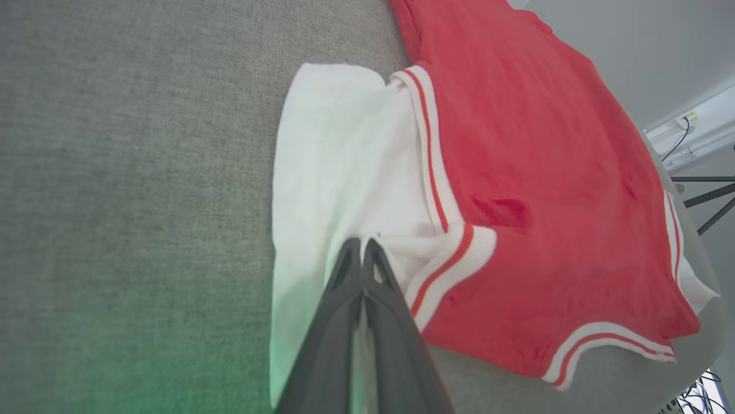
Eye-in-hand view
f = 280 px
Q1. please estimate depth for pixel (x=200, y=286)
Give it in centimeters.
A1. Estimated at 8.4 cm.

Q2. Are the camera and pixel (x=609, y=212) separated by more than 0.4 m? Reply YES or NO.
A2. NO

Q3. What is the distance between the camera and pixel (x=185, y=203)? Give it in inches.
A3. It's roughly 3.5 in from the lens.

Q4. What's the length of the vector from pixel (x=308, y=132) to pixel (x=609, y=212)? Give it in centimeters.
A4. The distance is about 23.2 cm.

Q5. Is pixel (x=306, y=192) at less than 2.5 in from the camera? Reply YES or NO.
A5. NO

